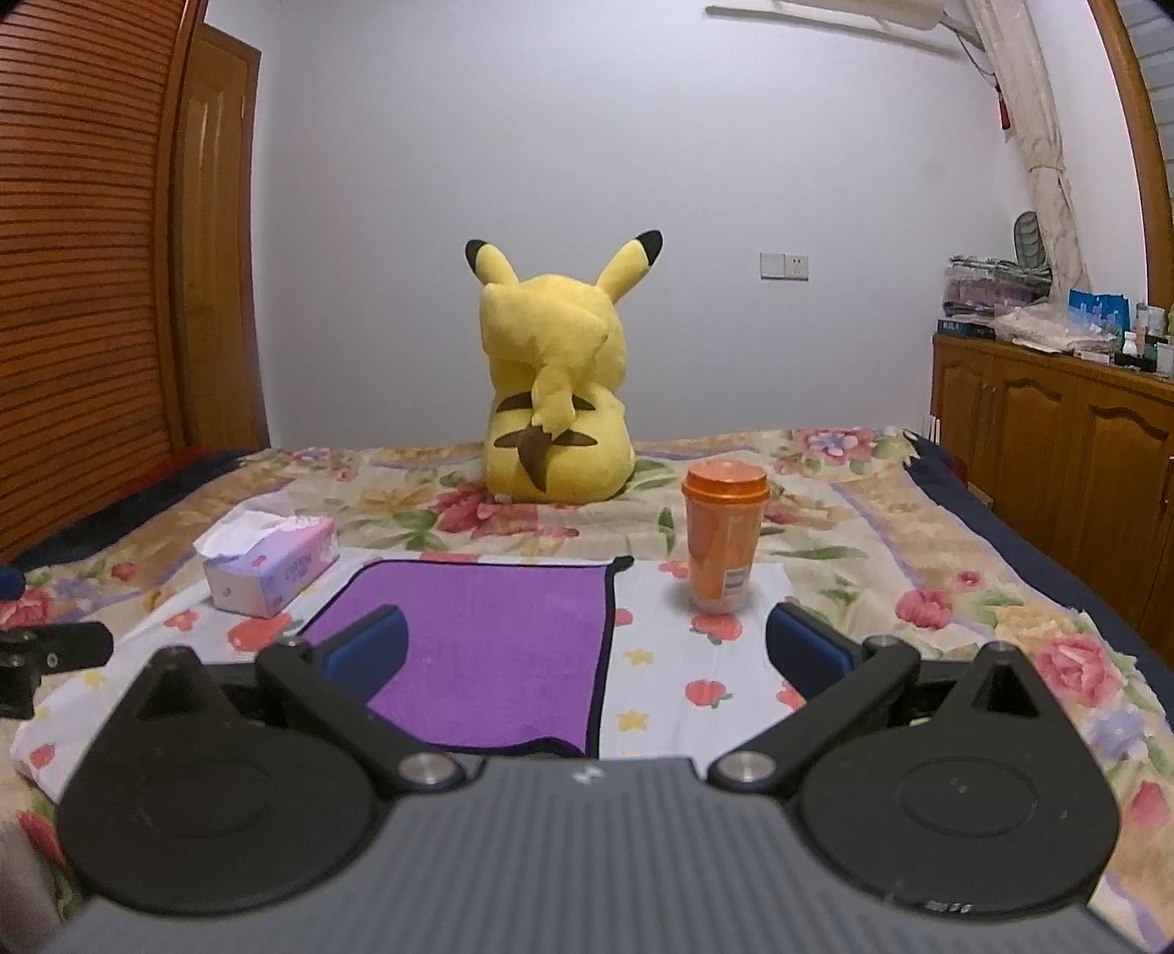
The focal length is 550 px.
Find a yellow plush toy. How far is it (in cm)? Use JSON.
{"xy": [552, 336], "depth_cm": 75.6}
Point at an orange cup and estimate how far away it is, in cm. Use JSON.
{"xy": [727, 494], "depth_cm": 46.1}
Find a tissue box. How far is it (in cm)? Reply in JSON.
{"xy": [258, 581], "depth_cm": 46.9}
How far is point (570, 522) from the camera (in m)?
0.777
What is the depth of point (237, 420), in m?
1.735
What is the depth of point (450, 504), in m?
0.876
